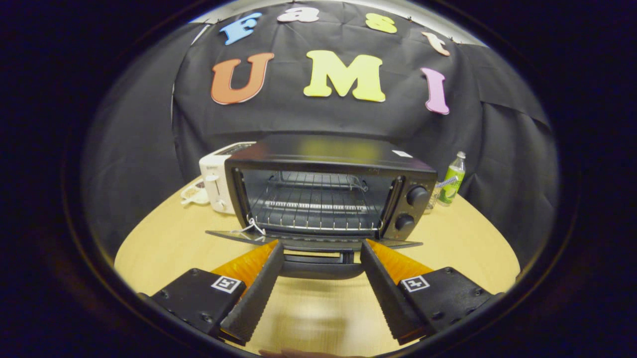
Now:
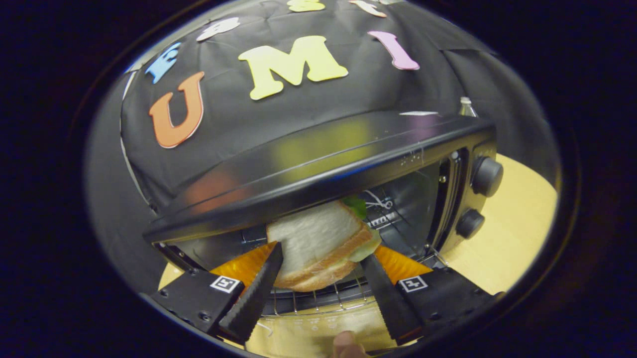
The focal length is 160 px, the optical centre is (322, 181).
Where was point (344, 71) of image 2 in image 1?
[382, 98]
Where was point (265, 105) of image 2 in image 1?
[312, 102]
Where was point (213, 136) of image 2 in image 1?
[261, 110]
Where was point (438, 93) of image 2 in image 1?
[454, 140]
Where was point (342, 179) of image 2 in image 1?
[341, 166]
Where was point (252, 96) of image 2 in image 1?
[304, 91]
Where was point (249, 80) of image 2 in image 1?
[307, 77]
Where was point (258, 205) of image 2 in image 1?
[314, 164]
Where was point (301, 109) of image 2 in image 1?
[336, 116]
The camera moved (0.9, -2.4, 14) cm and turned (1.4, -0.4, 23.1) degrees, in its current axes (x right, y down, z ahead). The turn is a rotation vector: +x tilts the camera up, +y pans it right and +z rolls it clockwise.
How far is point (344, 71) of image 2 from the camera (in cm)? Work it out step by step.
Match in image 1: (382, 98)
Lens distortion: too large to triangulate
Depth ≈ 41.3 cm
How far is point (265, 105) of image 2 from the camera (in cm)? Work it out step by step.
Match in image 1: (312, 102)
Lens distortion: too large to triangulate
Depth ≈ 41.4 cm
